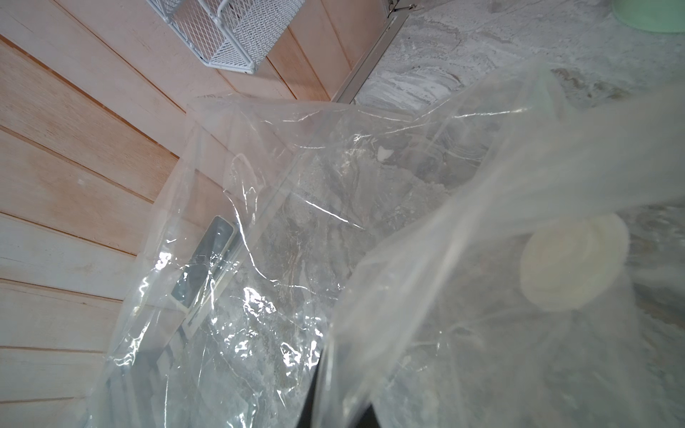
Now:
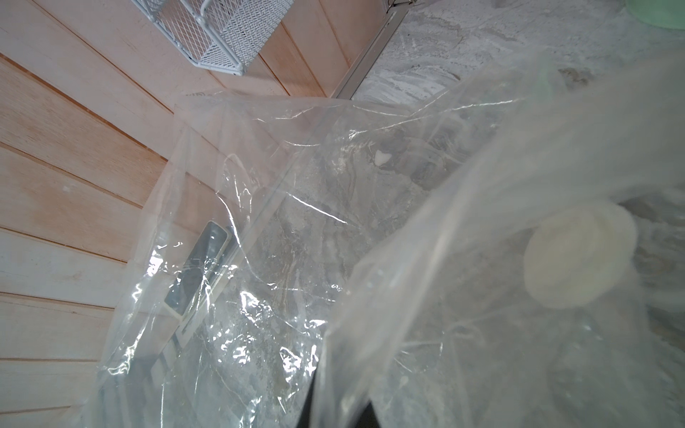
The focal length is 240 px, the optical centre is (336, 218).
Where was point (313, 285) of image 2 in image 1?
[318, 273]
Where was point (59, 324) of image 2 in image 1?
[69, 314]
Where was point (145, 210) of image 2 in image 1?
[155, 206]
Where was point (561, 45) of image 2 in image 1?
[553, 47]
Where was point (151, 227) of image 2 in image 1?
[159, 221]
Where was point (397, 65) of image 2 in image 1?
[399, 66]
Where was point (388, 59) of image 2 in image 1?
[390, 60]
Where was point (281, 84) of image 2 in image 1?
[286, 85]
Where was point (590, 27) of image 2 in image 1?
[580, 31]
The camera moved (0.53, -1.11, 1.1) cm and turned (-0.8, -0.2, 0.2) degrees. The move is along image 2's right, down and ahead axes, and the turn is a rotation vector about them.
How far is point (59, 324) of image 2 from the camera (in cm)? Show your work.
Match in image 1: (69, 314)
Lens distortion: small, but non-square pixels can throw off triangulation
Depth ≈ 30.7 cm
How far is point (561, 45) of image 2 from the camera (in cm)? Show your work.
Match in image 1: (553, 47)
Lens distortion: small, but non-square pixels can throw off triangulation
Depth ≈ 20.7 cm
